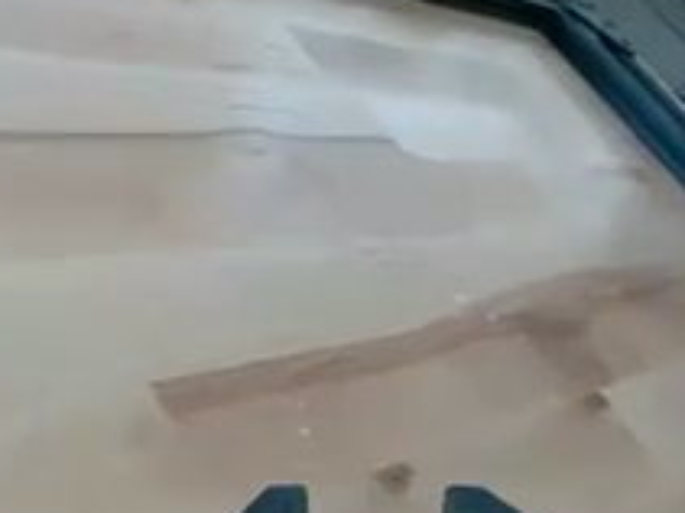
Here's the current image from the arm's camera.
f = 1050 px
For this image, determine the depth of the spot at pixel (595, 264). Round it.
53 centimeters

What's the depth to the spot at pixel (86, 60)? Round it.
37 centimeters

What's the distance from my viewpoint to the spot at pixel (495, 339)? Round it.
41 centimeters

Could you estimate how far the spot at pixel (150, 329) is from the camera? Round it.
29 centimeters

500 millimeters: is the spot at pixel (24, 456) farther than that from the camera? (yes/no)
No

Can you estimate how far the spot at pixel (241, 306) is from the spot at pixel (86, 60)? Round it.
11 centimeters

